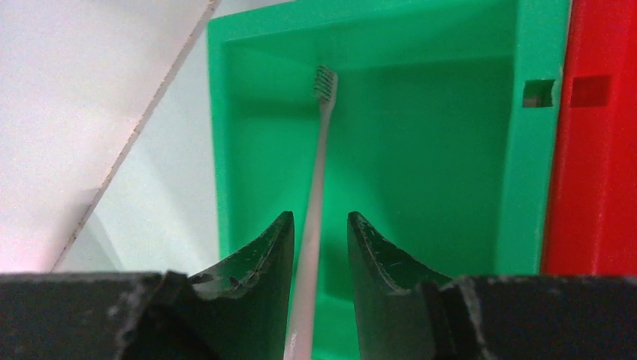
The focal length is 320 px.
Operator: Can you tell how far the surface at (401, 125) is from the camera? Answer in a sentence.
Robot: In this image, the depth of the surface at (401, 125) is roughly 0.171 m.
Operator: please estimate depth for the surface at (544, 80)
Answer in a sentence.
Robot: The distance between the lens and the surface at (544, 80) is 0.076 m.
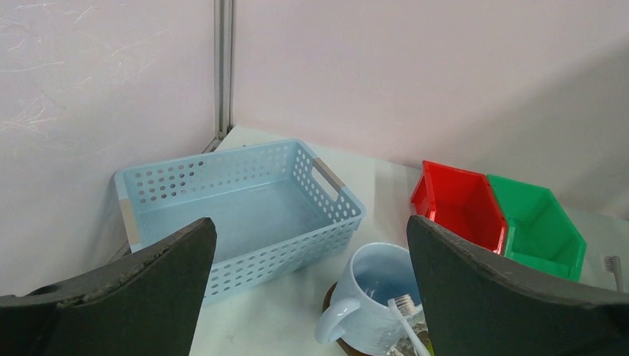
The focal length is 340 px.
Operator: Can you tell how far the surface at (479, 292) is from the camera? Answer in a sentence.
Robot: In this image, the depth of the surface at (479, 292) is roughly 0.084 m.
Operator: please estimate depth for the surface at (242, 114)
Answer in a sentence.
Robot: The distance between the lens and the surface at (242, 114) is 0.777 m.
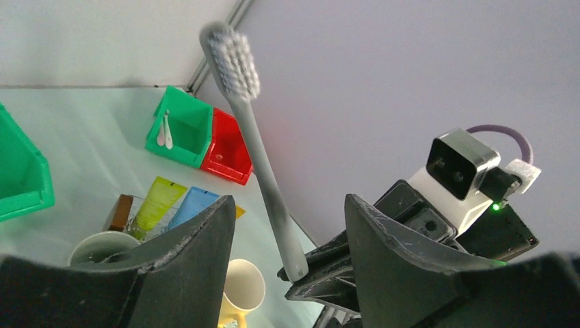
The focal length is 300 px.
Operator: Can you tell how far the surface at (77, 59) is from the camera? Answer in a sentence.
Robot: In this image, the depth of the surface at (77, 59) is roughly 0.592 m.
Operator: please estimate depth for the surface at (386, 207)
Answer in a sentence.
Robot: The distance between the lens and the surface at (386, 207) is 0.242 m.
